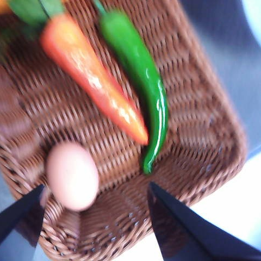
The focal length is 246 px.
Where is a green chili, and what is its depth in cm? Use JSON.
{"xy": [142, 76], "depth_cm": 23.8}
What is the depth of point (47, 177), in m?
0.22
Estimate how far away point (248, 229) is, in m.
0.29
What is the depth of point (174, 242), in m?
0.09
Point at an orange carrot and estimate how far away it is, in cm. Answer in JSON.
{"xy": [93, 76], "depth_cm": 22.9}
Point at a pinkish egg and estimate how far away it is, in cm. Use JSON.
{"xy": [72, 175], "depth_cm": 21.0}
